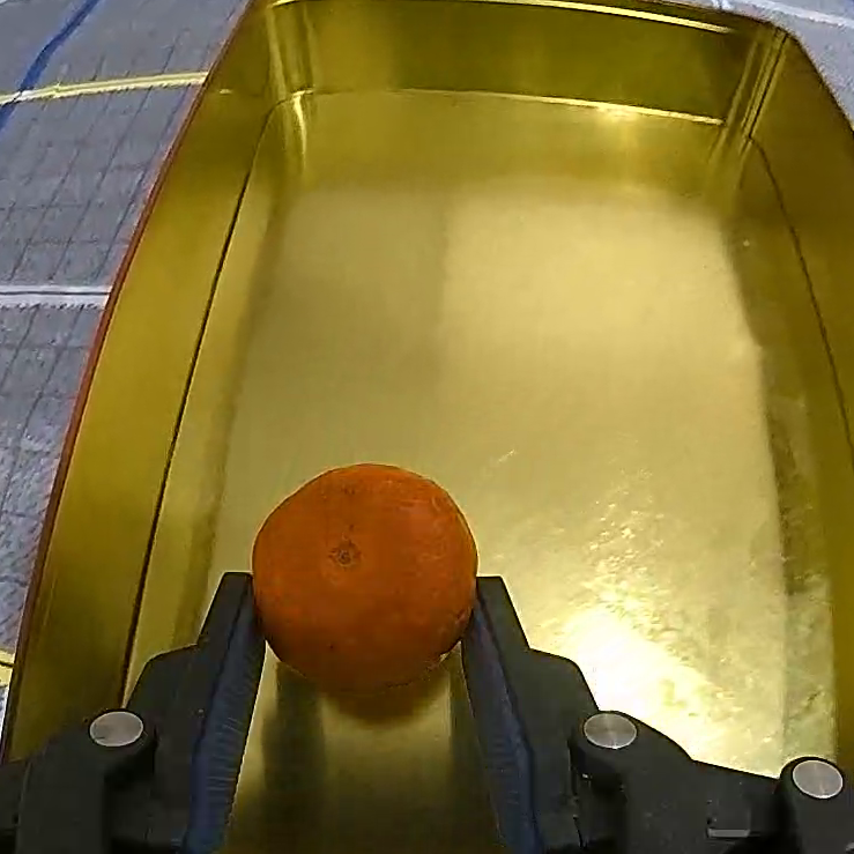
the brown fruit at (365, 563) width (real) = 3.6 cm
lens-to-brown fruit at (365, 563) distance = 10.7 cm
